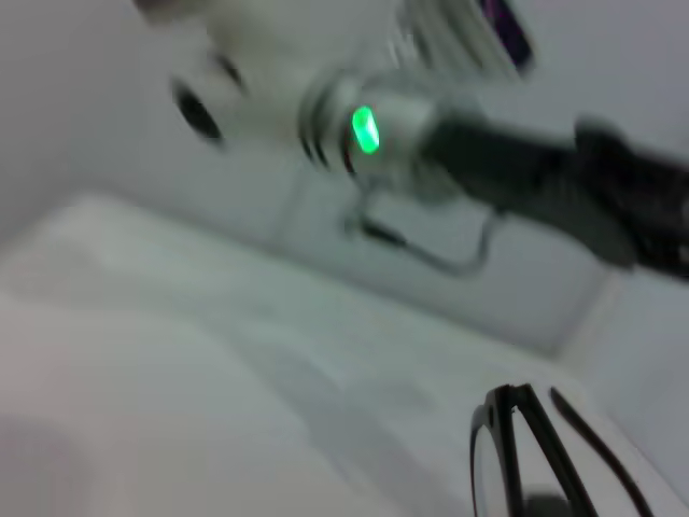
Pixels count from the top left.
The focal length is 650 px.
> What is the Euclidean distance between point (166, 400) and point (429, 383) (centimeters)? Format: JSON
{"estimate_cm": 26}
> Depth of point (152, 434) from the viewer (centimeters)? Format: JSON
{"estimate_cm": 38}
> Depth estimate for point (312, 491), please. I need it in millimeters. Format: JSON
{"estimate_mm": 388}
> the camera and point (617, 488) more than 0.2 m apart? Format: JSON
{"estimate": true}
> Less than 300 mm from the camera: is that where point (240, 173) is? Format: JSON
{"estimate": false}
